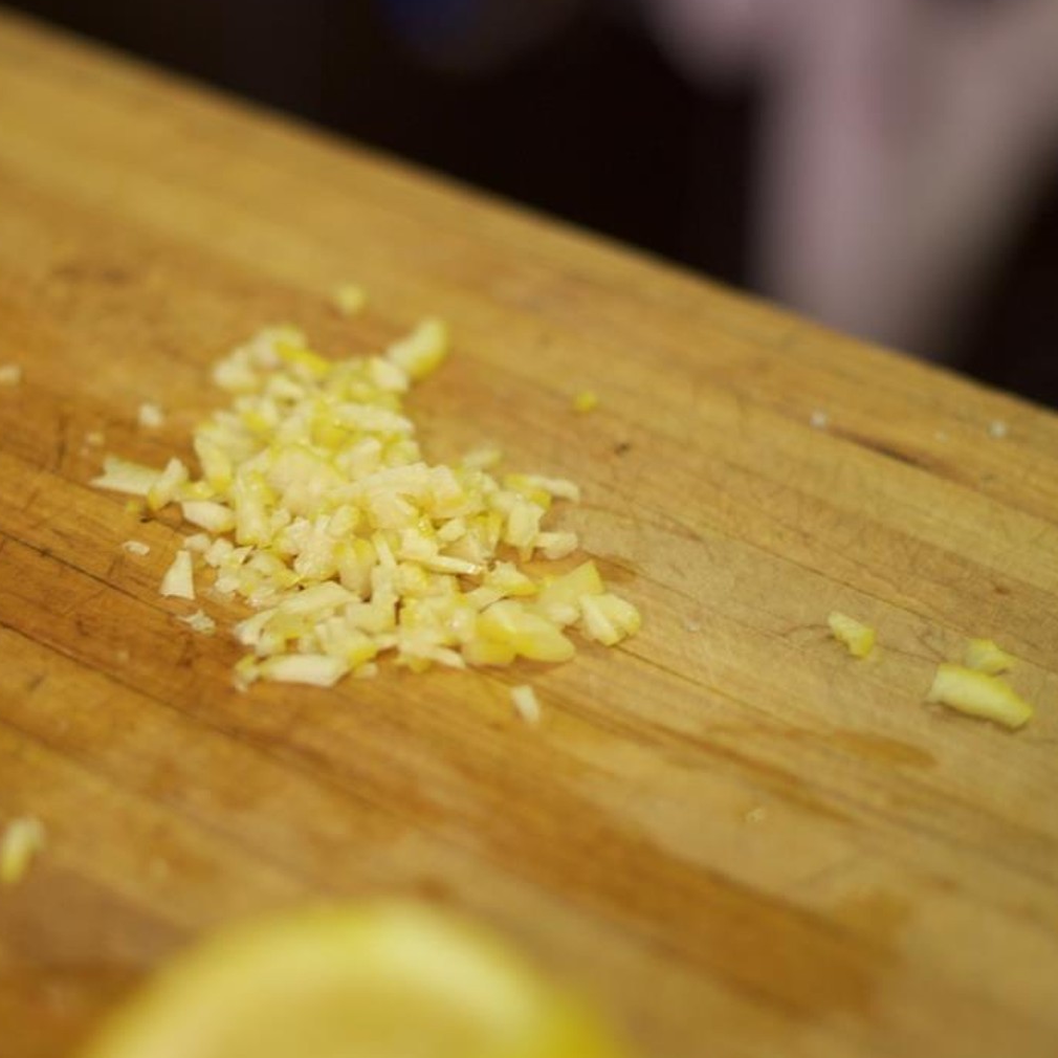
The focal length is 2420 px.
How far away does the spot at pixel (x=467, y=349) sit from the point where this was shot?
Around 38.4 cm.

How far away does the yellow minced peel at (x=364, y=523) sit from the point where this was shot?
Around 34.0 cm.

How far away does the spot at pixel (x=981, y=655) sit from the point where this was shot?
Around 32.7 cm.

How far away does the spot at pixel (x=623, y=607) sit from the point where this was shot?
Around 33.0 cm.

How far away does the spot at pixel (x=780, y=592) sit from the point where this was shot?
Around 33.7 cm.

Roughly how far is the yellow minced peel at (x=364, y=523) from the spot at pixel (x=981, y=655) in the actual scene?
Around 8.6 cm.

